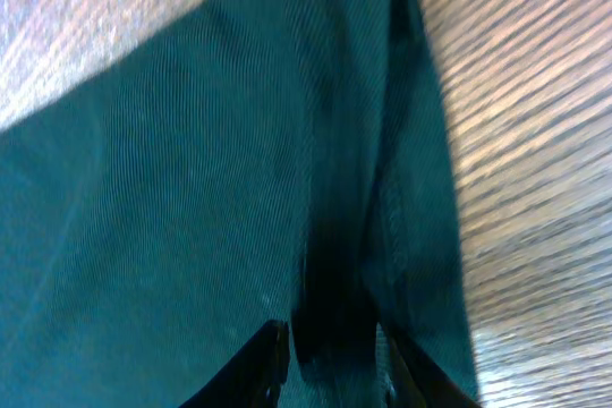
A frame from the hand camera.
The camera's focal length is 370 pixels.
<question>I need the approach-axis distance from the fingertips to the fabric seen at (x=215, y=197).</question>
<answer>3.5 cm</answer>
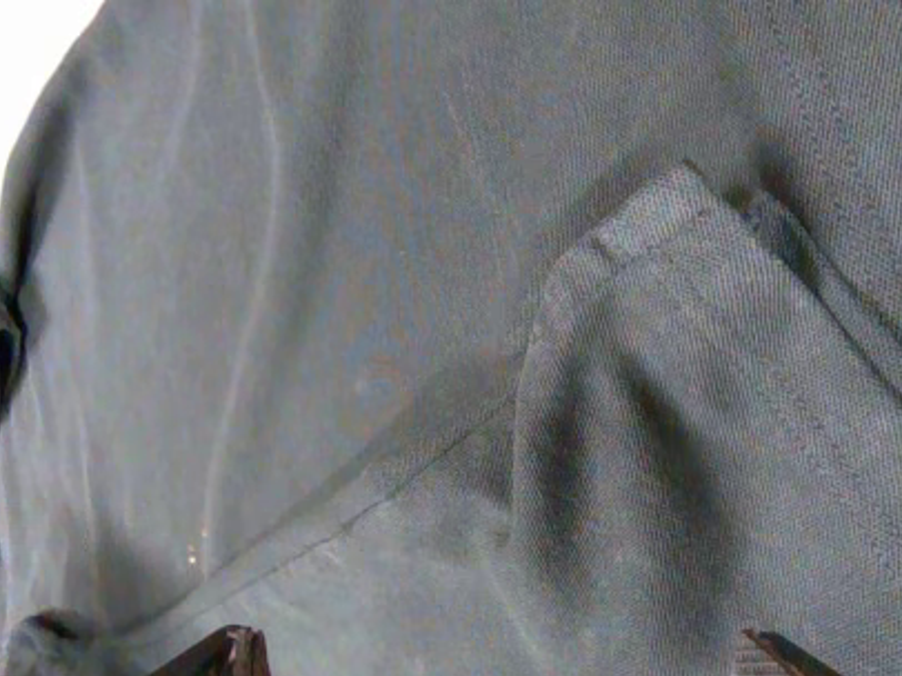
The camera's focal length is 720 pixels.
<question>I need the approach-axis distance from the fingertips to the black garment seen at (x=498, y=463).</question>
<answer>9.7 cm</answer>
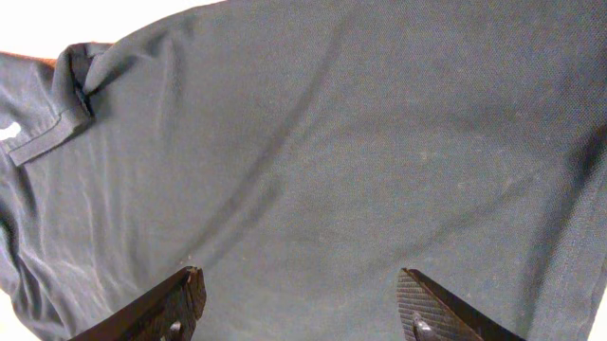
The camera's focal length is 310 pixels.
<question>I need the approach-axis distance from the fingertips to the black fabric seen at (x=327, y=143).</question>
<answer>11.9 cm</answer>
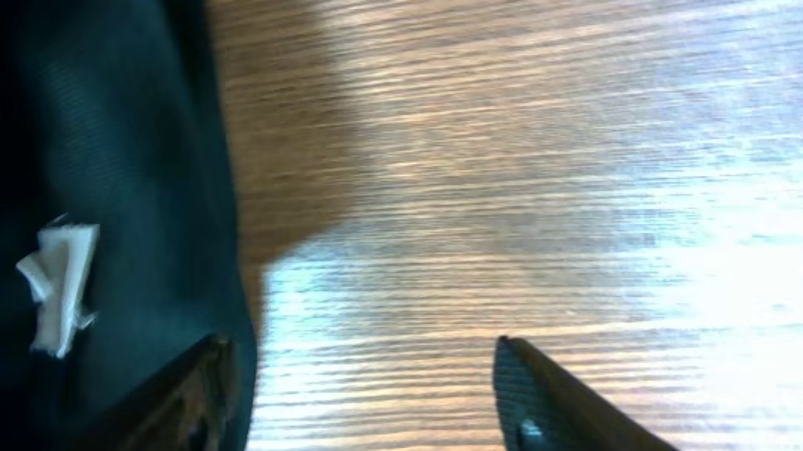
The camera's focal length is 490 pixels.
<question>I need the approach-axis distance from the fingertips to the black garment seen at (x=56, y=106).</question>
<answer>6.2 cm</answer>
